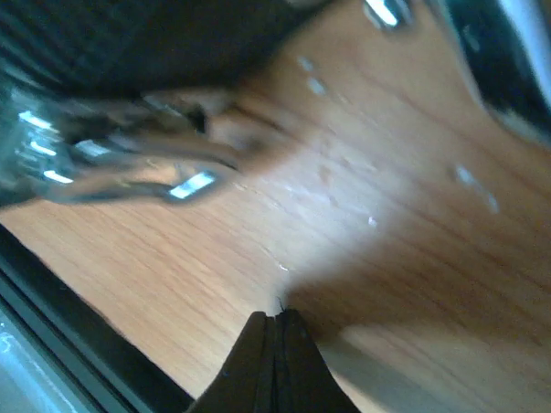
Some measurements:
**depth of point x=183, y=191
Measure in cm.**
8.3 centimeters

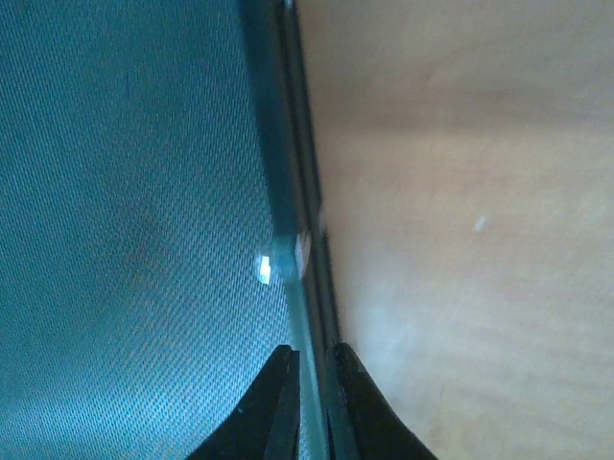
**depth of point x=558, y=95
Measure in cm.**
15.1 centimeters

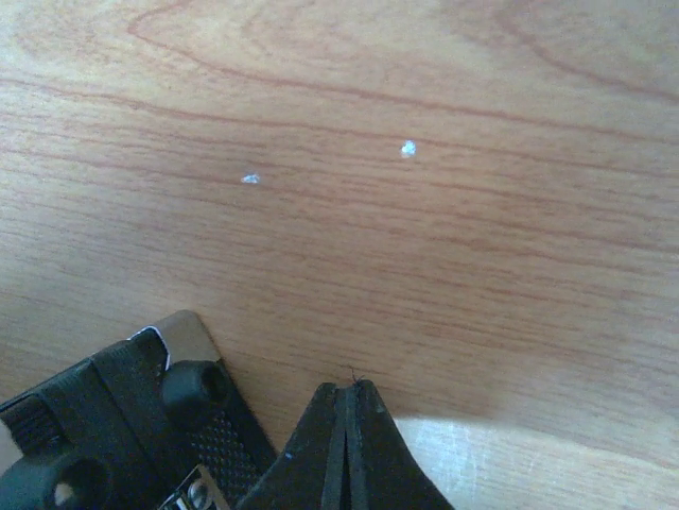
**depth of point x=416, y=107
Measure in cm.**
7.9 centimeters

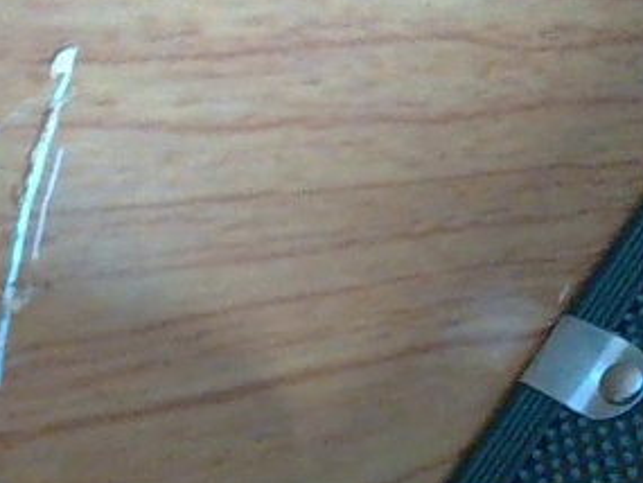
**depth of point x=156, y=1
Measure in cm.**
7.6 centimeters

